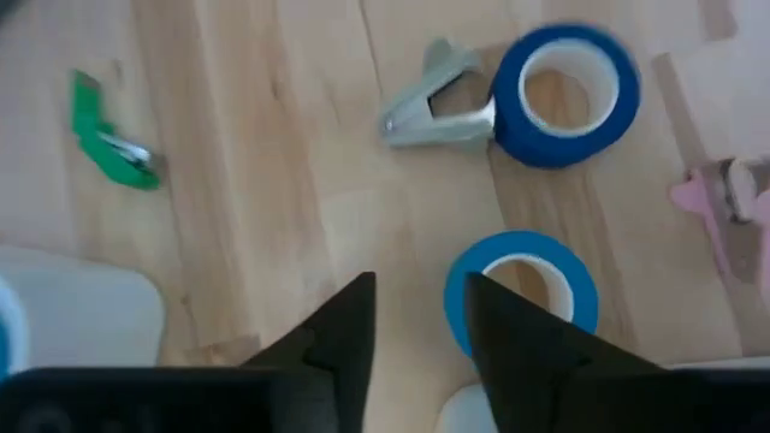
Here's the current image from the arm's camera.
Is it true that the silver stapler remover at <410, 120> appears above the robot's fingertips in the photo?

Yes.

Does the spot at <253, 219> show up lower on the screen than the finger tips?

No.

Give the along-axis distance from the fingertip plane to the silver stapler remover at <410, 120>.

0.096 m along the approach axis.

